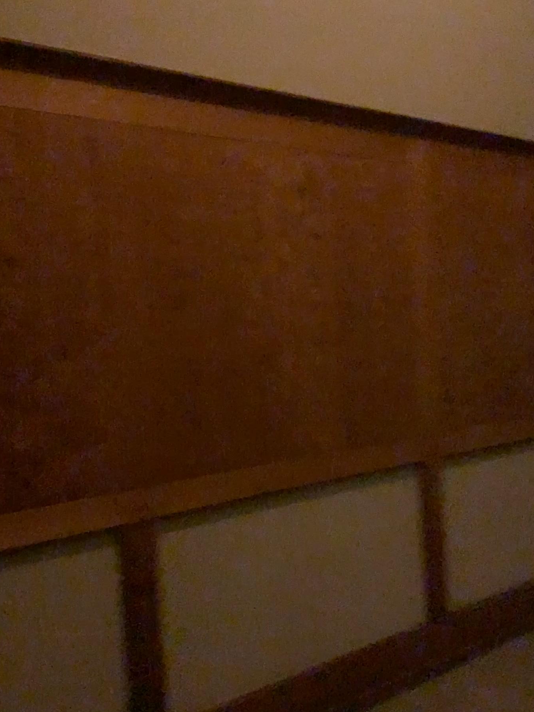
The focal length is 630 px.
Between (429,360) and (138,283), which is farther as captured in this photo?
(429,360)

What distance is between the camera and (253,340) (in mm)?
2203

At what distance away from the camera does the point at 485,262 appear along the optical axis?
2.94 metres

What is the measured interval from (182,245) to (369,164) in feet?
3.04

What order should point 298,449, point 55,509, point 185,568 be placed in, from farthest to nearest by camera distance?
1. point 298,449
2. point 185,568
3. point 55,509

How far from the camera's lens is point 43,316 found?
5.87 ft

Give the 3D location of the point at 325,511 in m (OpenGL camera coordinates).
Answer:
(0.22, -0.59, -2.41)

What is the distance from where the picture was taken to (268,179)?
7.36ft

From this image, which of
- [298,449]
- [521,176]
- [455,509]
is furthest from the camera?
[521,176]

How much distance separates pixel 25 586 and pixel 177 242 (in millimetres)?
1117

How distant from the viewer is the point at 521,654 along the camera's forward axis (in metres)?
2.71

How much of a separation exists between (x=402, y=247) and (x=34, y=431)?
1.62 m

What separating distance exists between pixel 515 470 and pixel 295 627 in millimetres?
1418

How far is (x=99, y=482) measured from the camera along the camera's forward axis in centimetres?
188

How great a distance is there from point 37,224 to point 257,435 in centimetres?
99

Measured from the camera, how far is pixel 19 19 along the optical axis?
178cm

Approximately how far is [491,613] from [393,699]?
74 cm

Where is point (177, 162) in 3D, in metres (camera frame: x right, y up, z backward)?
(-0.29, 0.63, -2.04)

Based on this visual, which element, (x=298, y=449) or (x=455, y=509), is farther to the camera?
(x=455, y=509)

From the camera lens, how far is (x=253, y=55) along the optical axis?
7.38 feet

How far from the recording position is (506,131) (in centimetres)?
306

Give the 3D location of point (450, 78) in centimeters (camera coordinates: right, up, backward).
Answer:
(83, 125, -284)

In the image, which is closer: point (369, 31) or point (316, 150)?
point (316, 150)
